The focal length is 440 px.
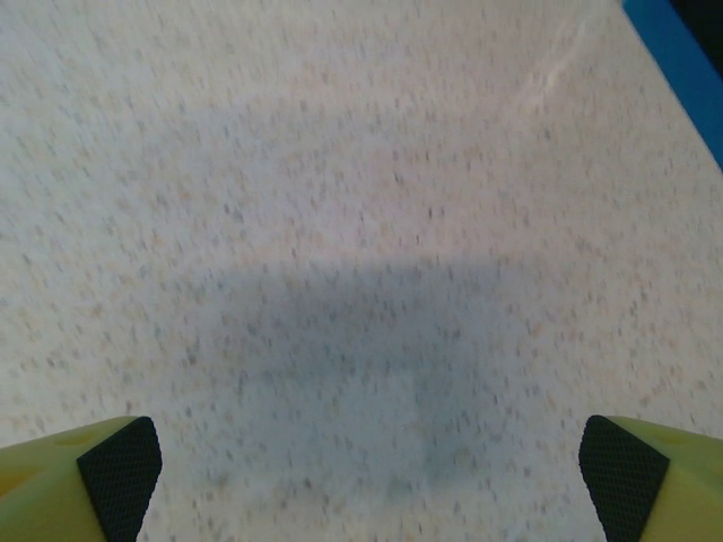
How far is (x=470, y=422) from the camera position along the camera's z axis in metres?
0.182

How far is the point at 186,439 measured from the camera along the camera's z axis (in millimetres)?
162

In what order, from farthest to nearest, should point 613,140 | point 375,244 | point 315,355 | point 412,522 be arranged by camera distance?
point 613,140 → point 375,244 → point 315,355 → point 412,522

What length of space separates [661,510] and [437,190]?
18.5 centimetres

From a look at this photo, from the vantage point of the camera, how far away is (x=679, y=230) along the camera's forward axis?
248 millimetres

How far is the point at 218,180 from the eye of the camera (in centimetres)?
21.5

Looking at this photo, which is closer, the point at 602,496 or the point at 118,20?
the point at 602,496

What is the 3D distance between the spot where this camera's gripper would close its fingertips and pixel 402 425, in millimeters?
89

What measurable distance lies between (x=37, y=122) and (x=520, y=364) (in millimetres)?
257

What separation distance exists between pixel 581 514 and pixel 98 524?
0.171m

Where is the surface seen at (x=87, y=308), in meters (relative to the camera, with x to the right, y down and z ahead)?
(-0.112, 0.013, 0.178)

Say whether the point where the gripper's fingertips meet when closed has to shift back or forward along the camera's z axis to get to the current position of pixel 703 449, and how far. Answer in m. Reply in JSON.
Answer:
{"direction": "back", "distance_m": 0.021}

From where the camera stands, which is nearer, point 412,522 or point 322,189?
point 412,522

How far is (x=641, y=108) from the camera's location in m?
0.293

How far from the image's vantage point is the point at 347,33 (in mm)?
280

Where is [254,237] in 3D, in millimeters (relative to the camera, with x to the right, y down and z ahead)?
(-50, -17, 204)

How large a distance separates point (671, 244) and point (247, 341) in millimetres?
231

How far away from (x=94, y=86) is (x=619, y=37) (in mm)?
356

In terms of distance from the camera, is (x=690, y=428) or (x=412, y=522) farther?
(x=690, y=428)

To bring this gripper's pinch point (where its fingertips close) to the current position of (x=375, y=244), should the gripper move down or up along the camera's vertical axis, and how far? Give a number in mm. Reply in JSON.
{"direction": "up", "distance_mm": 50}

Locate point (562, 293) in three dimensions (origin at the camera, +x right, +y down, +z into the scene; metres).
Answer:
(0.098, 0.009, 0.217)

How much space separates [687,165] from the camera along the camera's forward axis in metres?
0.275

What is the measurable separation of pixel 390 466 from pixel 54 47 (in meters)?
0.273

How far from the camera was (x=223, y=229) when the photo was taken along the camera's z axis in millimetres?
204

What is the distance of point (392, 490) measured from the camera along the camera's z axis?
16.5 cm

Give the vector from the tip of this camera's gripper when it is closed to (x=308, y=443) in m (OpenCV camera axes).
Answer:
(-0.022, 0.029, 0.075)

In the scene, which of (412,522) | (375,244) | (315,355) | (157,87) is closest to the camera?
(412,522)
